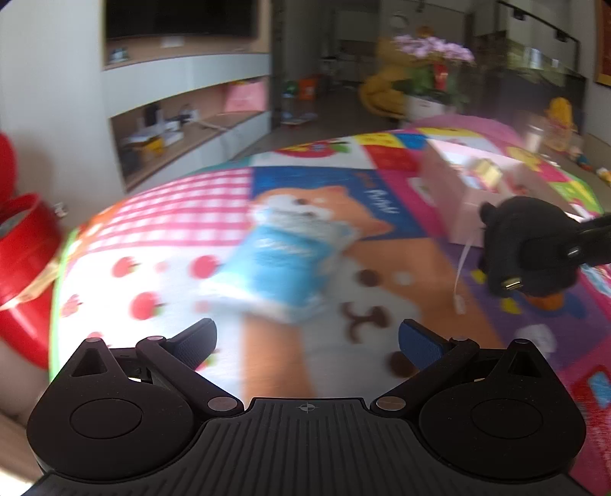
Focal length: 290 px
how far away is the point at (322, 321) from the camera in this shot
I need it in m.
Around 0.206 meters
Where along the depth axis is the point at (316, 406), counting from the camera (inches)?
Around 2.4 inches
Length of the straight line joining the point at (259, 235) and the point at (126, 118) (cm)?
Around 146.0 centimeters
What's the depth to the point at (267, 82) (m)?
Around 2.101 meters
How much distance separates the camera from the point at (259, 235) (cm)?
Around 20.7 centimeters
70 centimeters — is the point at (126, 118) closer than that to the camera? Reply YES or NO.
NO
